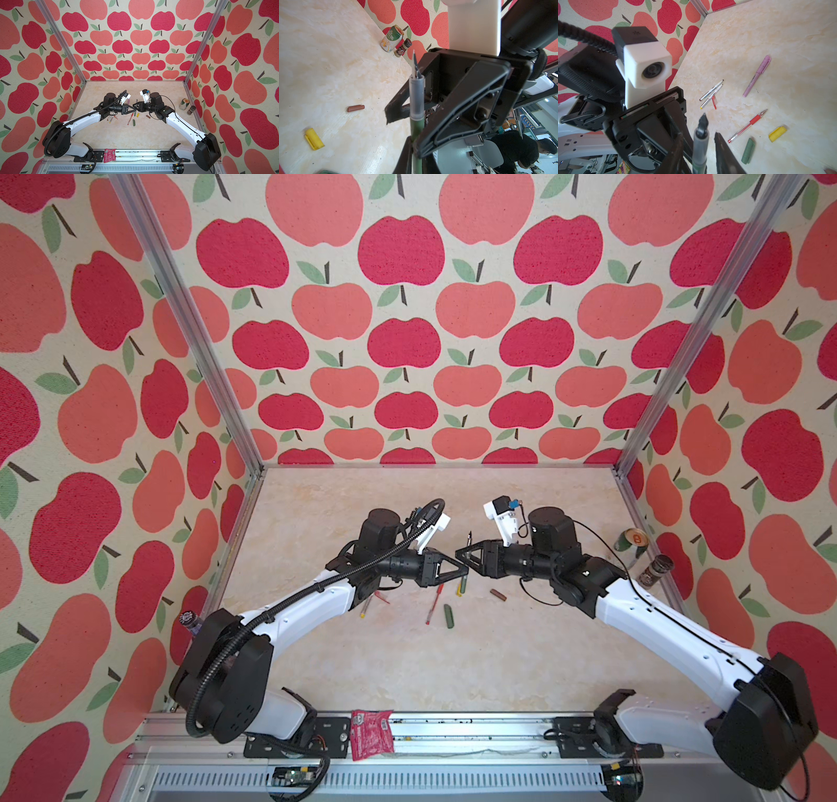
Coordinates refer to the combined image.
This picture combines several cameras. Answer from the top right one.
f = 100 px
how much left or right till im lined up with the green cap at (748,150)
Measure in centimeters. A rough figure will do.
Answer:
For the green cap at (748,150): 12 centimeters right.
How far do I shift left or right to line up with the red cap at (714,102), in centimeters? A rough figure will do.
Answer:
I'd say 6 centimeters right.
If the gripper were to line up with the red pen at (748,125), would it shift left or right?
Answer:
right
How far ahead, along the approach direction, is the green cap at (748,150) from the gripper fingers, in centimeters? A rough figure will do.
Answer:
Roughly 8 centimeters ahead of the tips.
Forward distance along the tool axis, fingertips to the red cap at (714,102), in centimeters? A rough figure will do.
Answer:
That'd be 24 centimeters.
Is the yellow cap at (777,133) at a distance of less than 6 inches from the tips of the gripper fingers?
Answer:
no
